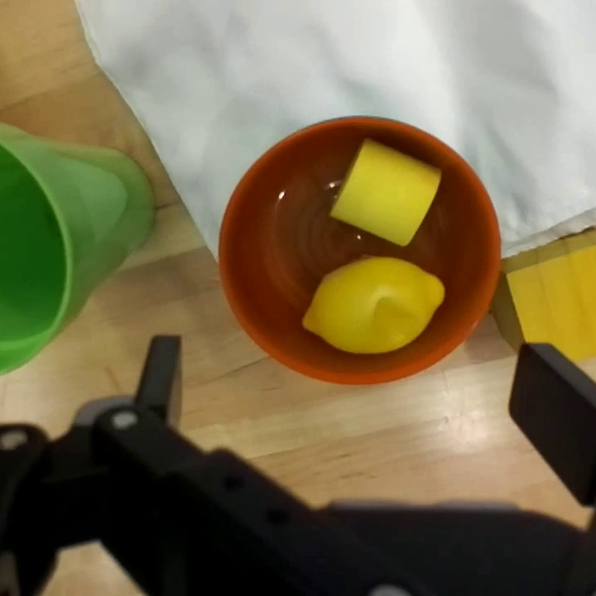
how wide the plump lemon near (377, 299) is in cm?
5.0 cm
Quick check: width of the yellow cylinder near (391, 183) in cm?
3.6 cm
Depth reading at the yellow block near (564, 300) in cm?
27.2 cm
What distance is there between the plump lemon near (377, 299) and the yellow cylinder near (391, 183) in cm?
4.9 cm
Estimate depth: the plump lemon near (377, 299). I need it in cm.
26.1 cm
